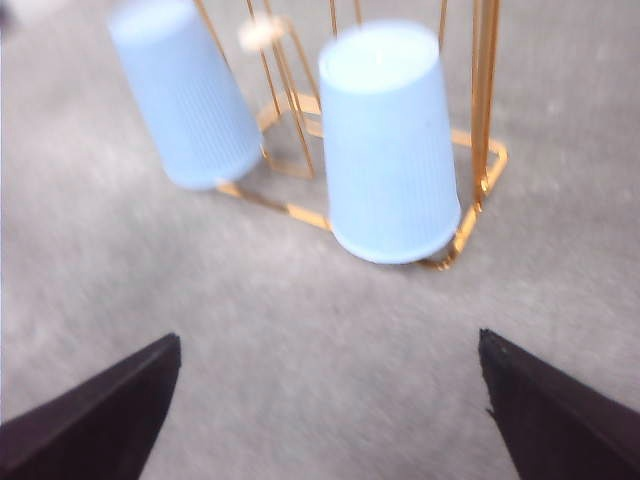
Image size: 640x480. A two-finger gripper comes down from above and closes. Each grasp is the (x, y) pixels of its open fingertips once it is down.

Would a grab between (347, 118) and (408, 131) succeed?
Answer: No

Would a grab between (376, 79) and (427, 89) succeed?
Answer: No

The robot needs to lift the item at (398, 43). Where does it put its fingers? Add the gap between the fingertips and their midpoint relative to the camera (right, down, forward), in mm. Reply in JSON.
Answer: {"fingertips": [[302, 136], [468, 108]], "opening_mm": 83, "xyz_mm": [27, -58, 226]}

